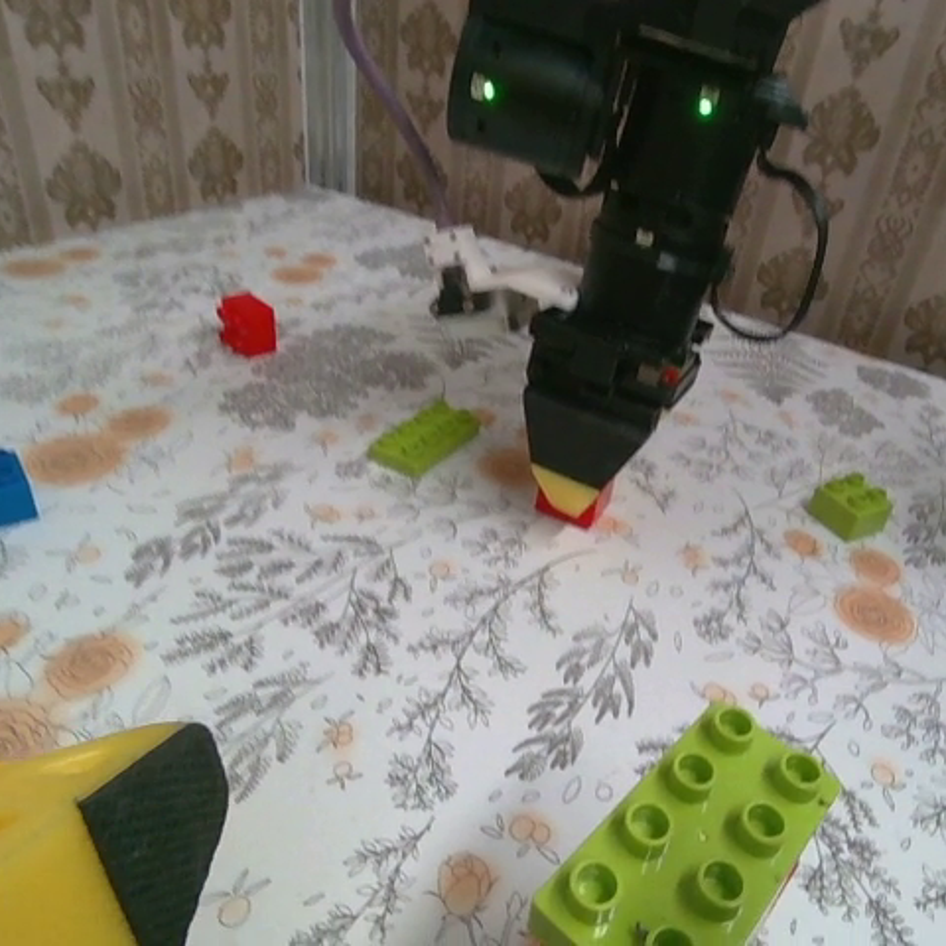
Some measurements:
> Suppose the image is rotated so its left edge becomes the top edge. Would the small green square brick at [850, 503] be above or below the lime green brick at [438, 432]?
Below.
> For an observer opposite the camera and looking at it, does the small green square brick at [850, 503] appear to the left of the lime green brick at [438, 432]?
Yes.
